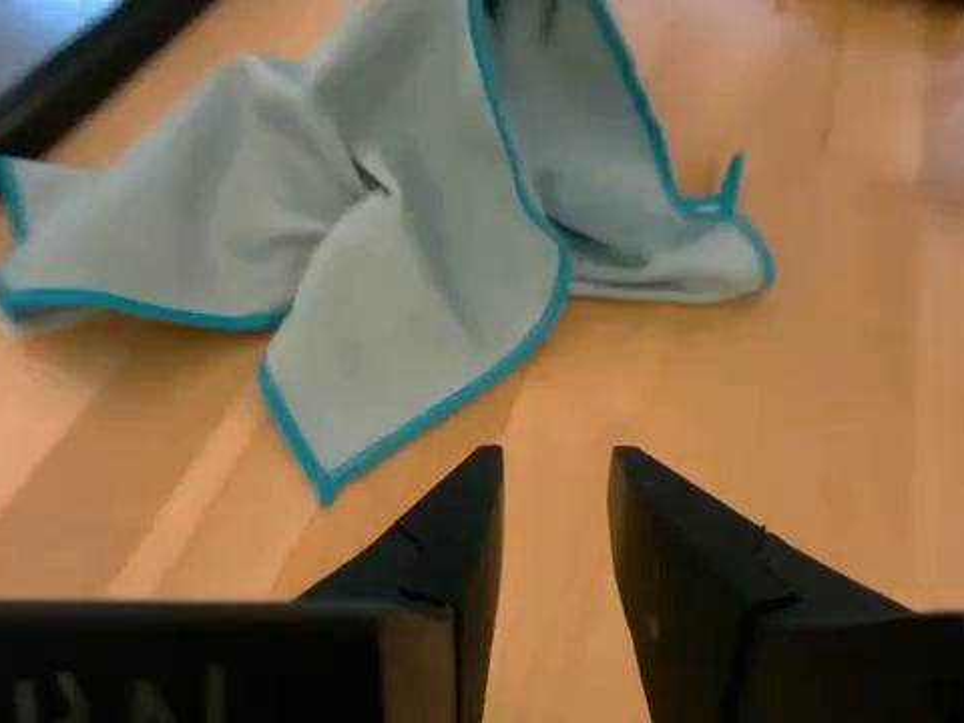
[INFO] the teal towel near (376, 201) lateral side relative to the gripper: left
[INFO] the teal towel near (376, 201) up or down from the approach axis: up
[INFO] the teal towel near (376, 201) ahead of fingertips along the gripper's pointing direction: 156 mm
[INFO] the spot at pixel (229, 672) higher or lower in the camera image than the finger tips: lower
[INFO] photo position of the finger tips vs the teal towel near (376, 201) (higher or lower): lower
